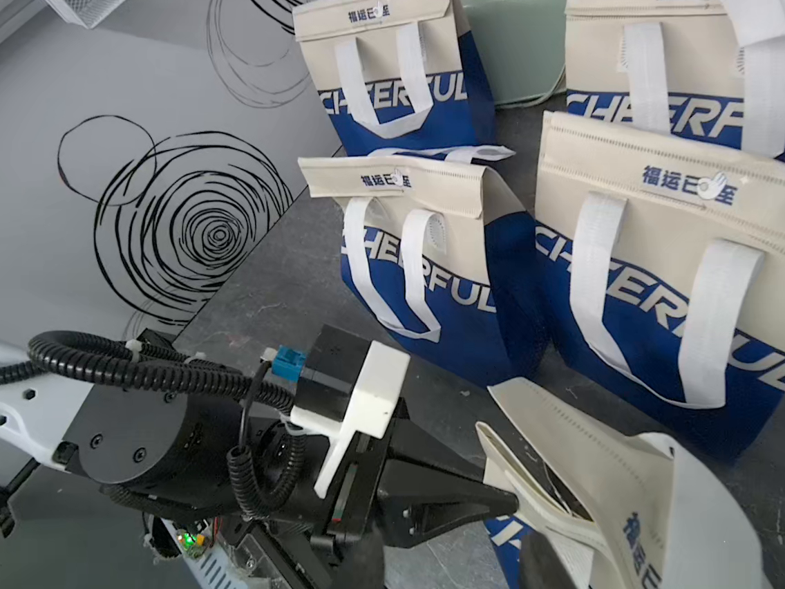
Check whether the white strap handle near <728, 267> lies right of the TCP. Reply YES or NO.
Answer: YES
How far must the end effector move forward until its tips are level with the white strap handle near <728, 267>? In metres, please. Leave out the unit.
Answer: 0.162
